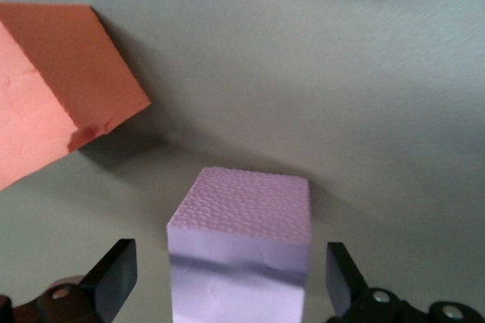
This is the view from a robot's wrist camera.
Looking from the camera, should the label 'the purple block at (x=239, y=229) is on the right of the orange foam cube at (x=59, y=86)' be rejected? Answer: no
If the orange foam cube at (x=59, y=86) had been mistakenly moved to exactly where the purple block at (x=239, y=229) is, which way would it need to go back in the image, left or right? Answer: left
